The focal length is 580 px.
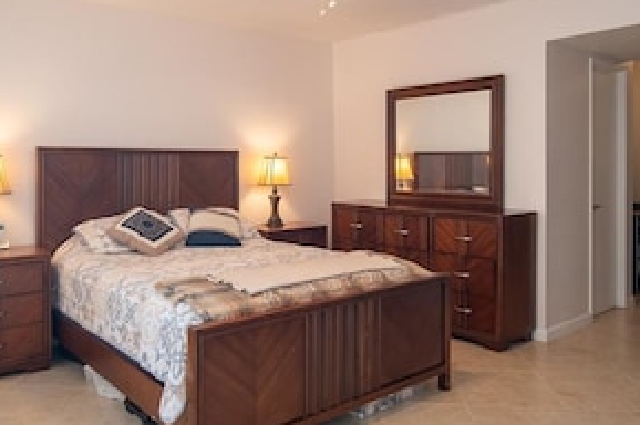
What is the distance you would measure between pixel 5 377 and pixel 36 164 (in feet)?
4.87

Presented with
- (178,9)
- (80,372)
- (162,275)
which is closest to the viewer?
(162,275)

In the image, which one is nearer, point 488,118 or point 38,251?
point 38,251

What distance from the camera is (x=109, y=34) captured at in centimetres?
445

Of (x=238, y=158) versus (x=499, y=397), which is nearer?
(x=499, y=397)

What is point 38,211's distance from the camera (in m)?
4.16

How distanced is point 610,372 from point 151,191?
3572 millimetres

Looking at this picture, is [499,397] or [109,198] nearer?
[499,397]

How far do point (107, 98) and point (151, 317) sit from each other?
2.40 metres

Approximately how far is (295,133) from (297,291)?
306 centimetres

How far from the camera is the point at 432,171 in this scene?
5.19m

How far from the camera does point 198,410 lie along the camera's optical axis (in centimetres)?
243

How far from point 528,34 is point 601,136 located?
147 cm

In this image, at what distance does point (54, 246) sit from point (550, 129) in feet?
12.6

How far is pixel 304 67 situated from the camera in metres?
5.79

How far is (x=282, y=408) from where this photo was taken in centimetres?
277

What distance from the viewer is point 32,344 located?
148 inches

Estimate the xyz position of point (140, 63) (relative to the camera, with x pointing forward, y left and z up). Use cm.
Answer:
(464, 149, 124)

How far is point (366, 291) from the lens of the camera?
315cm

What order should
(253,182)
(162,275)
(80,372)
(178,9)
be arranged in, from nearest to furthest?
(162,275), (80,372), (178,9), (253,182)

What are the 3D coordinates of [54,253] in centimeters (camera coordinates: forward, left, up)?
(412, 193, -29)

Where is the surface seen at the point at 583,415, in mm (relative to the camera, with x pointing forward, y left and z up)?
(3299, -1422, -1087)

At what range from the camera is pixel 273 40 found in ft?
18.1
